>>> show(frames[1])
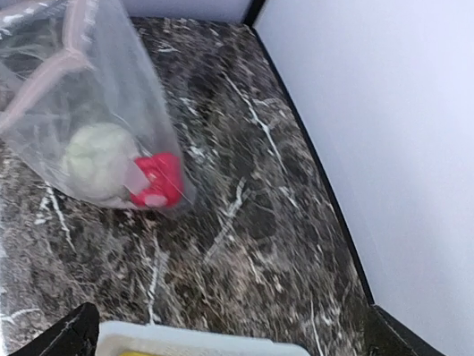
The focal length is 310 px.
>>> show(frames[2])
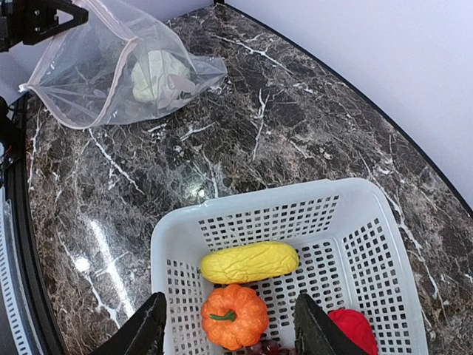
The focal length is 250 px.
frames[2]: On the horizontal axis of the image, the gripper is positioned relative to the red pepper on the left.
